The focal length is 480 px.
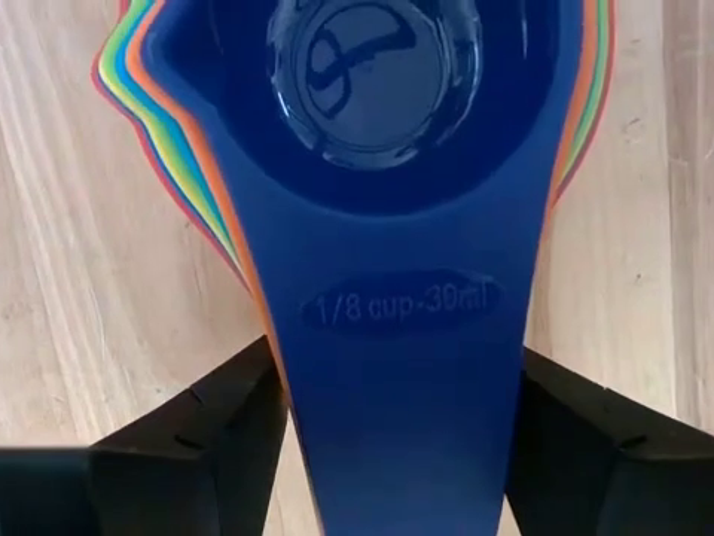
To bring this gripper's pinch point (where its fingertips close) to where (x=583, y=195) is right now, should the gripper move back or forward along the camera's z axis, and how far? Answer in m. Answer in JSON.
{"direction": "forward", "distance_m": 0.033}

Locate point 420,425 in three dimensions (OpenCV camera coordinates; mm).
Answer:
(10, 25, 77)

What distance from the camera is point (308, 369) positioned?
73mm

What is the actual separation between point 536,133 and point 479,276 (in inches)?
0.83

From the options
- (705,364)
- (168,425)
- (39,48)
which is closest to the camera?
(168,425)

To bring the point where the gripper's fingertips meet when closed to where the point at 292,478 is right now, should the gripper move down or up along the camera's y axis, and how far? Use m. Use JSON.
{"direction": "down", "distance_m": 0.046}

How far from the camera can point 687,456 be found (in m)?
0.056

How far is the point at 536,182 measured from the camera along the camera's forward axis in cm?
6.8

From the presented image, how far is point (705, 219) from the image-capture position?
0.477 ft

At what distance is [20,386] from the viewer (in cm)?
14.1

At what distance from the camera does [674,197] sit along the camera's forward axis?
5.67 inches

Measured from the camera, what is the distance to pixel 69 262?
0.451 feet

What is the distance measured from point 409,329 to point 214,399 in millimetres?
31

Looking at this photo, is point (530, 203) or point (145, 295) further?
point (145, 295)

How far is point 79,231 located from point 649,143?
16.7cm

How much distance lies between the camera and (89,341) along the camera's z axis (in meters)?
0.141

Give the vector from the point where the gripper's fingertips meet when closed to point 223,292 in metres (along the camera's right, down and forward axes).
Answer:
(-0.046, -0.013, 0.031)

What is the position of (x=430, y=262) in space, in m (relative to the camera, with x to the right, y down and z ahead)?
(0.010, -0.001, 0.070)

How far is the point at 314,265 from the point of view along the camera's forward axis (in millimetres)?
69

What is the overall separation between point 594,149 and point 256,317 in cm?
11.0

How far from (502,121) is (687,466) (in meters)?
0.046

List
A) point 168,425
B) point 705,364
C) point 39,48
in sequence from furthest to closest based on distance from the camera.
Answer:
point 705,364 > point 39,48 > point 168,425

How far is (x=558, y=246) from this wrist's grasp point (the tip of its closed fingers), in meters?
0.069

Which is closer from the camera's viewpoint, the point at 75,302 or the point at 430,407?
the point at 430,407

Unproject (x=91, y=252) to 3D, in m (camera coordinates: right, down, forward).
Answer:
(-0.078, -0.005, 0.137)

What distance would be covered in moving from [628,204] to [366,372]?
0.362 ft
